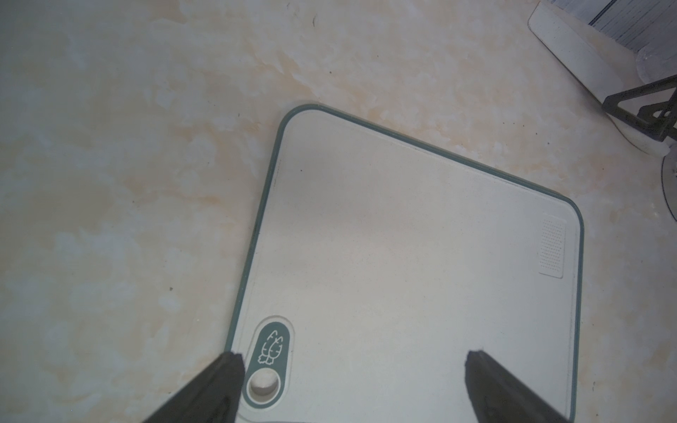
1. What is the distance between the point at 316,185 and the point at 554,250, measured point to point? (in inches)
12.4
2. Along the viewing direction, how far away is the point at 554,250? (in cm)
30.4
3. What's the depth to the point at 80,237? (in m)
0.178
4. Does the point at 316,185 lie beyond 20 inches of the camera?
no
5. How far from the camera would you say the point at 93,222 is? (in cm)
18.1
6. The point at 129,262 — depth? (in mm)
184
